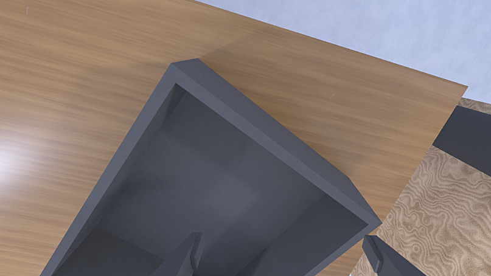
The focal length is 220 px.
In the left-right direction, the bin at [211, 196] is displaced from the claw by 6 cm to the left.
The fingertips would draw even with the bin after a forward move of 9 cm.
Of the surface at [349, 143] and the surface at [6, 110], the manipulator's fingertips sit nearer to the surface at [349, 143].
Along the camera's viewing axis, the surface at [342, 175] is 19 cm out.
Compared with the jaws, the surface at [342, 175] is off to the right.
